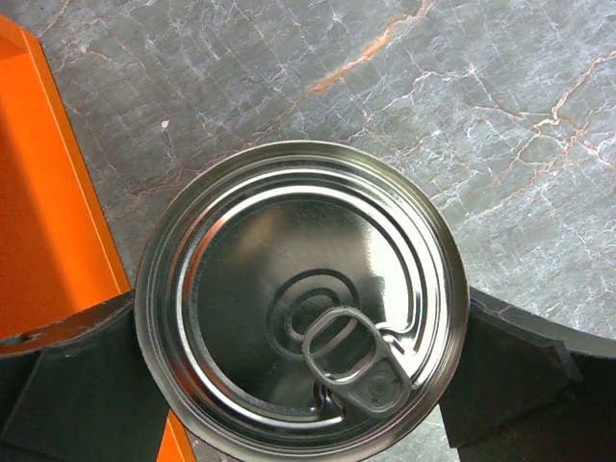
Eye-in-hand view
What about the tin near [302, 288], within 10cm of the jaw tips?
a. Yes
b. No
a. Yes
